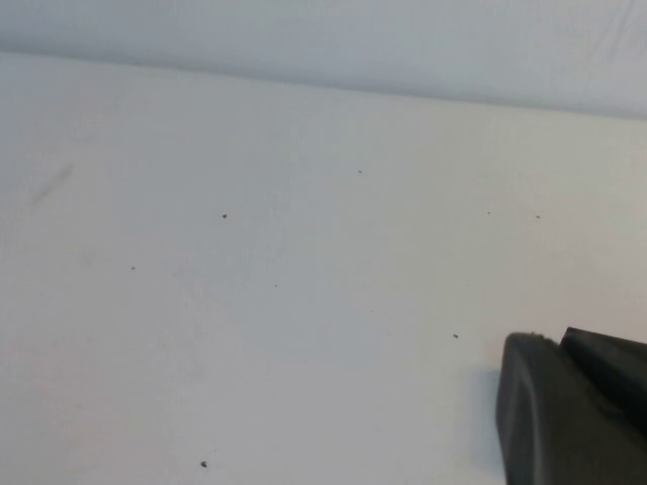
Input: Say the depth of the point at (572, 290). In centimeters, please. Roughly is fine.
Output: 44
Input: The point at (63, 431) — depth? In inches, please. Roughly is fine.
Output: 12
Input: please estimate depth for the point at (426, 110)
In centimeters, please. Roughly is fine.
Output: 70
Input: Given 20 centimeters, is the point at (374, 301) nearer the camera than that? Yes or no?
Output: no
